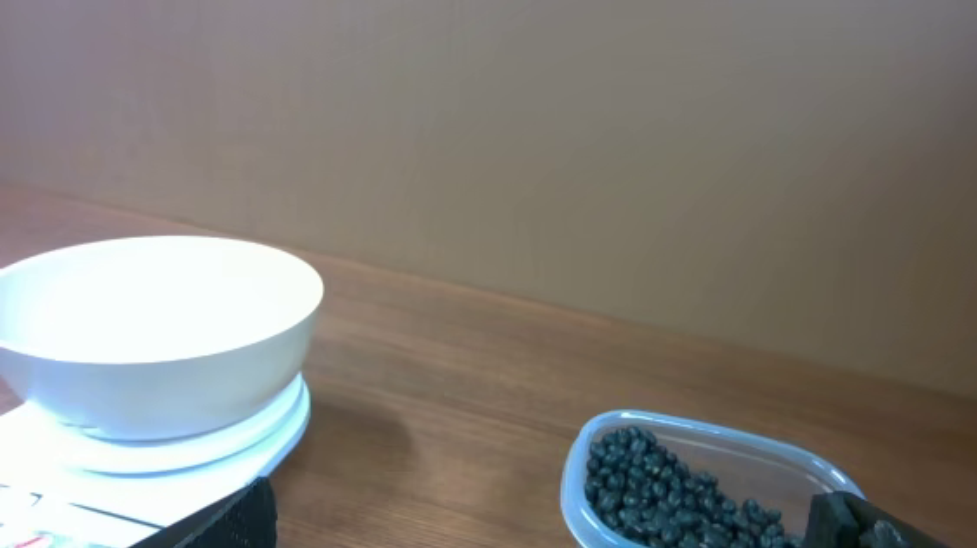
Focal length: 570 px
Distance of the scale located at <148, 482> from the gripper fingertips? 29.3 cm, roughly.
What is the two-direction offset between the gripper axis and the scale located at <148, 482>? Move 21.1 cm left and 13.2 cm down.
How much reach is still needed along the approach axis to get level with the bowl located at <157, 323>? It's 26.5 cm.
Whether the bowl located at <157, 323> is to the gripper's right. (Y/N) N.
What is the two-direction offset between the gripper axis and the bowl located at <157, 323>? Go 26.6 cm left and 9.3 cm down.
